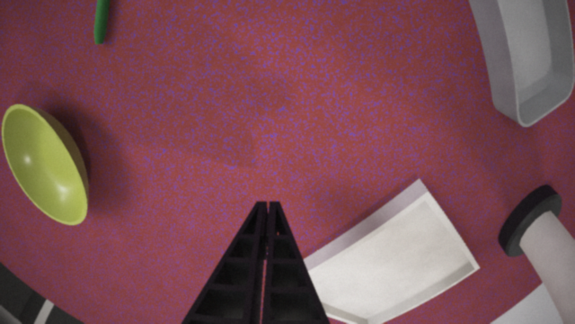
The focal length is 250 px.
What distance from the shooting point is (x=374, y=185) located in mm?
158

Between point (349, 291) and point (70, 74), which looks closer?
point (70, 74)

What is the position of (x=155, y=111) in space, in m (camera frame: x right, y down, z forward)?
(-0.077, -0.030, 0.132)

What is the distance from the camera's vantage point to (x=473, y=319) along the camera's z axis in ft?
1.100

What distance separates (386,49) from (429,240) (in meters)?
0.161

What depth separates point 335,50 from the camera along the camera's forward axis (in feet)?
0.379

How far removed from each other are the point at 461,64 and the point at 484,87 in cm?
2.6

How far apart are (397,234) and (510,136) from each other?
11.9 centimetres

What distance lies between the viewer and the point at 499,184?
0.158 m

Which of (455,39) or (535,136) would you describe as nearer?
(455,39)

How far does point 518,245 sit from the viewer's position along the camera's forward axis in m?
0.176

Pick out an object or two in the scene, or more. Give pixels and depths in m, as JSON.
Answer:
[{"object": "plug", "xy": [101, 21], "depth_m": 0.096}, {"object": "bowl", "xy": [46, 163], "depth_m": 0.147}, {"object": "tray", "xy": [391, 261], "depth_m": 0.197}]

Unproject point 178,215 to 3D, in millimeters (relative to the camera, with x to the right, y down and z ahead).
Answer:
(-82, 40, 174)

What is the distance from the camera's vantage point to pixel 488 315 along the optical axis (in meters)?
0.338

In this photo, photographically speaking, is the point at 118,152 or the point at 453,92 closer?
the point at 453,92

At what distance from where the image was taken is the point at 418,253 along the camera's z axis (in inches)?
7.60

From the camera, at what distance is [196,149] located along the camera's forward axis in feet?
0.477

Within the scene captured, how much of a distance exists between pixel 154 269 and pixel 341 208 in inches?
7.74
